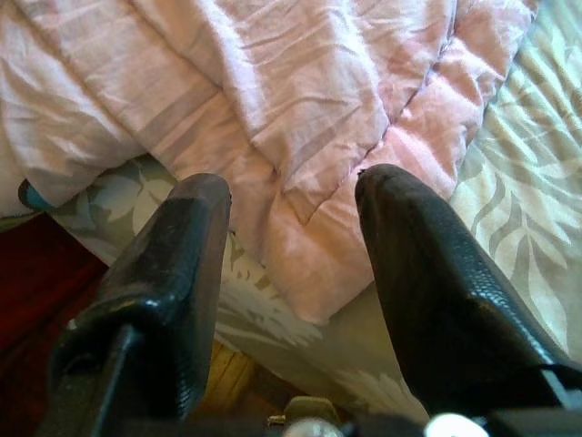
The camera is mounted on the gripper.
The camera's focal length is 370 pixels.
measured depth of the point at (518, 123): 8.4 inches.
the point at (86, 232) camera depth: 11.0 inches.
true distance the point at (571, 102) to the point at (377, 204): 8.4 inches.
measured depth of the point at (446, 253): 2.4 inches.
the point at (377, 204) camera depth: 3.5 inches.
